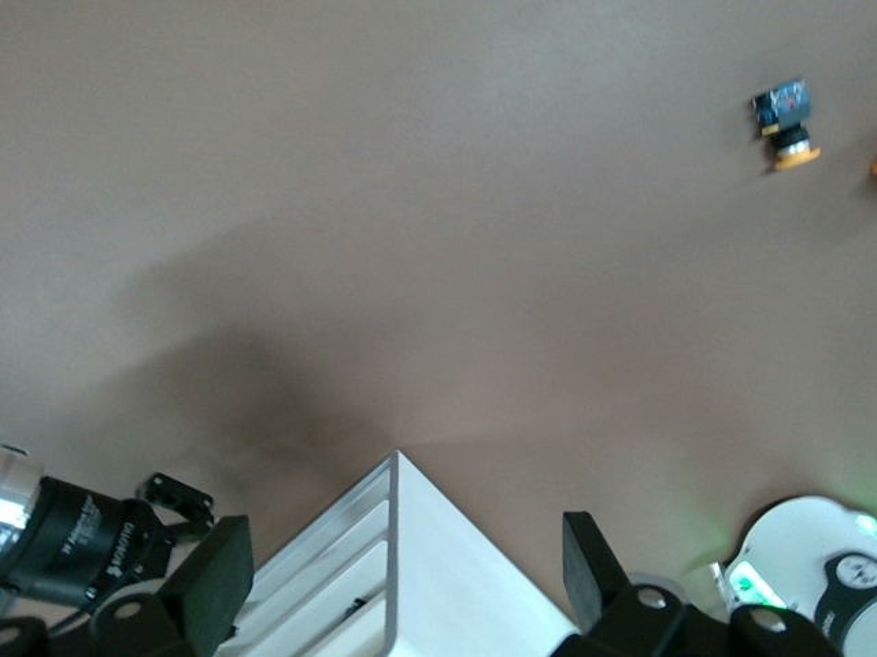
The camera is 54.2 cm above the tabletop.
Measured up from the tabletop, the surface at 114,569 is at 23.6 cm.
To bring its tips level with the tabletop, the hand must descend 39.7 cm.
